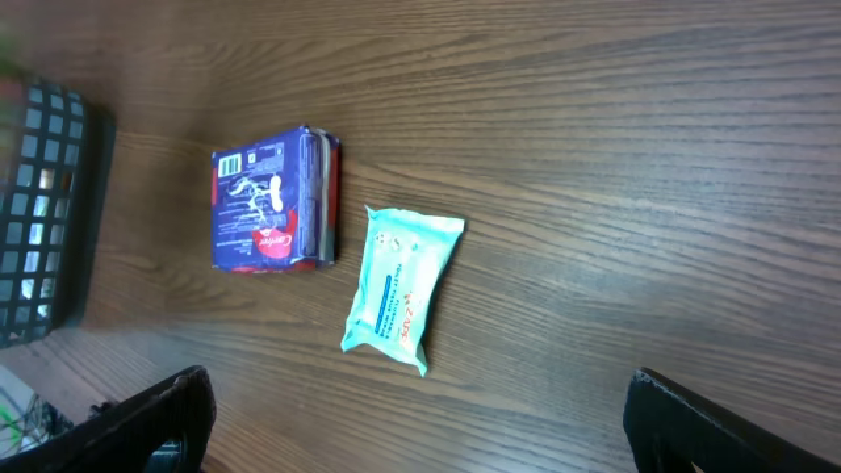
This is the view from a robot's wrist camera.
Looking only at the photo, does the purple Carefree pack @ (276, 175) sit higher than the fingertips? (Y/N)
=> Y
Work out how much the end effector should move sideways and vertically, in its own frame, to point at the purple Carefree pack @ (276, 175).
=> 13cm to the left and 4cm down
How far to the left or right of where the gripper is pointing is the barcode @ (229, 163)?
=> 18cm to the left
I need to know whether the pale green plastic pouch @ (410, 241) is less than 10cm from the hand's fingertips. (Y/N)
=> N
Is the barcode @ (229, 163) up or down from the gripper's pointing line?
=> down
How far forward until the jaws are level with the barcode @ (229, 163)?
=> 33cm
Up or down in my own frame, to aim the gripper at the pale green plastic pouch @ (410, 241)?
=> down
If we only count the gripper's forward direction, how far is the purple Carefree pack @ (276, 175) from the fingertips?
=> 29cm
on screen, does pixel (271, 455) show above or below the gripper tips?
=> below
